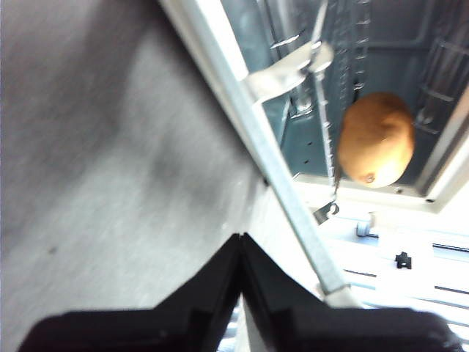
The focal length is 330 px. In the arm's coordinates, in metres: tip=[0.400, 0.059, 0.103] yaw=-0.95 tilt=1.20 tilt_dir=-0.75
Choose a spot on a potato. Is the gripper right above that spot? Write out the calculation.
Potato: pixel (375, 140)
Going straight down, the gripper lands at: (50, 227)
Error right in the image ≈ 0.171 m
Error up in the image ≈ 0.033 m
Image right, in the arm's axes = (cos(yaw), sin(yaw)) = (cos(-0.95), sin(-0.95)) = (0.582, -0.813)
Image up, in the arm's axes = (-sin(yaw), cos(yaw)) = (0.813, 0.582)
Move = error right × image right + error up × image up = 0.171 × (0.582, -0.813) + 0.033 × (0.813, 0.582) = (0.126, -0.120) m
Target = tip + move = (0.400, 0.059) + (0.126, -0.120) = (0.526, -0.061) m
Distance to move = √(0.126² + (-0.120)²) = 0.174 m
Lined up (within 0.02 m)? 0.174 ≥ 0.02, so no
